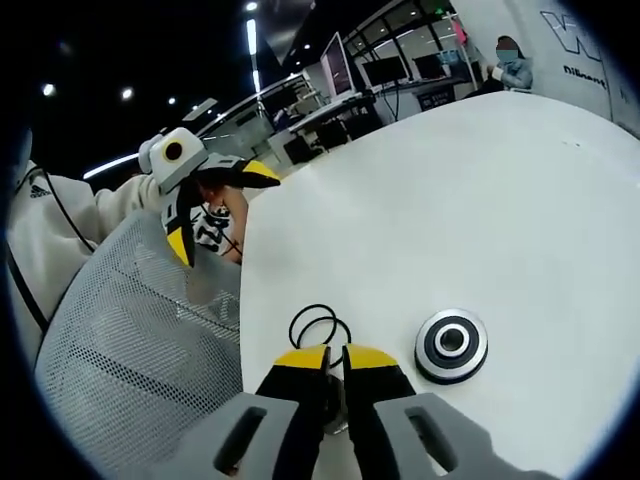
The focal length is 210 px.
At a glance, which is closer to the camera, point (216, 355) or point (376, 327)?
point (376, 327)

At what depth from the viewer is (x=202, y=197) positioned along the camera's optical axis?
10.16 inches

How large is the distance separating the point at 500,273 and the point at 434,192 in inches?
5.12

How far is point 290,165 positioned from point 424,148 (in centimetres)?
364.7

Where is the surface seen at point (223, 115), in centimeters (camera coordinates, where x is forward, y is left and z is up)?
(373.6, 239.4, 297.2)

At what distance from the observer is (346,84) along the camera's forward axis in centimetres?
55.8

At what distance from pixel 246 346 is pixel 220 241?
558 millimetres

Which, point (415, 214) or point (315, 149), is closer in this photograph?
point (415, 214)

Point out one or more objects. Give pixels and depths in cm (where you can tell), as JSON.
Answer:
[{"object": "wheel", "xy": [452, 345], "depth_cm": 8.9}, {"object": "rings", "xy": [318, 324]}]

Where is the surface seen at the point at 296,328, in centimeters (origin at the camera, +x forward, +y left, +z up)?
(16.9, 2.7, -7.0)

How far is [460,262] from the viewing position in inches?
5.59

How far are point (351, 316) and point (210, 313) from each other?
167 millimetres

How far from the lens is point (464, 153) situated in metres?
0.250

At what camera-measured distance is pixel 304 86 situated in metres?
3.494

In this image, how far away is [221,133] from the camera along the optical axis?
3981 millimetres

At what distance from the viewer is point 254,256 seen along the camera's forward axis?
0.963ft

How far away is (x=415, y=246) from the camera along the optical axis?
176mm

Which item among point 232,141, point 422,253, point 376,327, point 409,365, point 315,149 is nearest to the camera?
point 409,365
